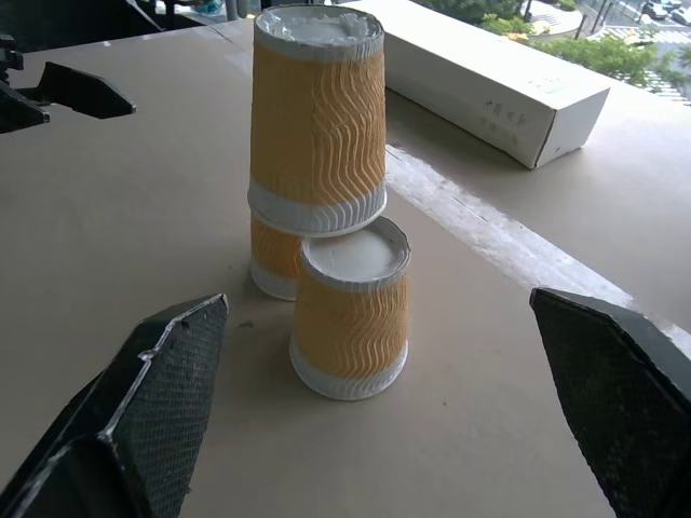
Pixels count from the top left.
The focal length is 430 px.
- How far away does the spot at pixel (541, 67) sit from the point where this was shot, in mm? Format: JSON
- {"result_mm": 421}
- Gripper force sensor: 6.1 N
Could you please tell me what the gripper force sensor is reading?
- The gripper force sensor is reading 6.1 N.
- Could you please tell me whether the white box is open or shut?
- The white box appears to be shut.
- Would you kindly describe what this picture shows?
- Tan and white ridged paper cups are stacked upside down on a brownish surface, with a long white box behind them and black gripper fingers at the edges of the view.
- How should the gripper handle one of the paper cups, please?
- Please grip it gently around its sides so that the paper doesn't get crushed, and move slowly to avoid knocking over the others.
